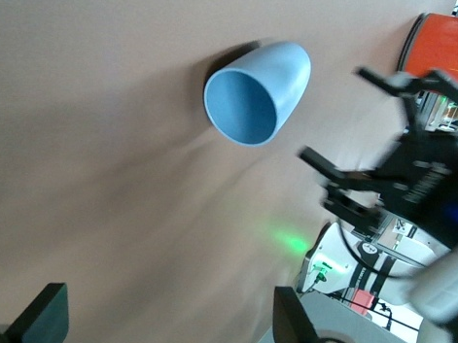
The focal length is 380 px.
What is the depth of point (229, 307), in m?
0.662
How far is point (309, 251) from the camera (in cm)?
97.5
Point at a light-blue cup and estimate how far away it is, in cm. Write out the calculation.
Pixel: (253, 94)
Edge pixels: (233, 62), (288, 117)
Span in the image = √((288 − 233)² + (117 − 62)²) = 78 px
True span ≈ 7.1 cm
Distance = focal length × true span / span in the image = 380 × 7.1 / 78 = 34.6 cm
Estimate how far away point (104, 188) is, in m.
0.308
